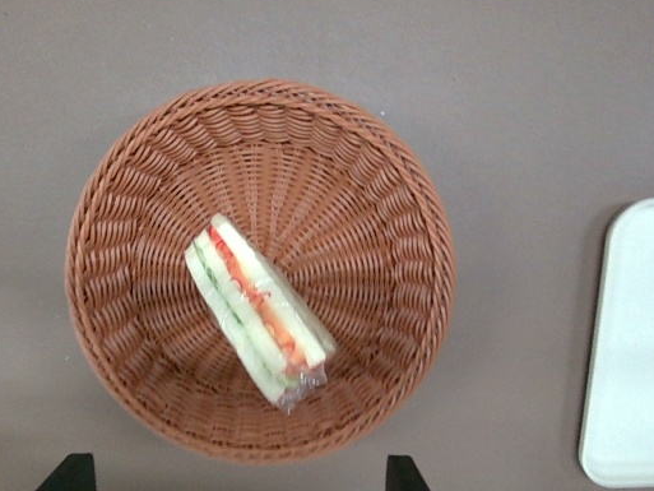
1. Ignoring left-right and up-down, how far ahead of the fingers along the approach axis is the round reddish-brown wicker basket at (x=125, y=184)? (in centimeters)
Approximately 22.6 centimeters.
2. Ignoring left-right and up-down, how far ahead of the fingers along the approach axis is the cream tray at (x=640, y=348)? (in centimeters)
Approximately 27.5 centimeters.
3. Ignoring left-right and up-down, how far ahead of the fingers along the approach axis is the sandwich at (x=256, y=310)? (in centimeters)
Approximately 17.8 centimeters.
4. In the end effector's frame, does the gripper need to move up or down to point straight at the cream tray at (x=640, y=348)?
Down.
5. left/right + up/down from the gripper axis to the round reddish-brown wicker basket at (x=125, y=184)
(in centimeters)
Left: 10.3 centimeters, up: 10.6 centimeters.
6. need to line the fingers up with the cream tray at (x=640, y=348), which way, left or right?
Right.
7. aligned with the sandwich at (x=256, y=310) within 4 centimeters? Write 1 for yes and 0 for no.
1
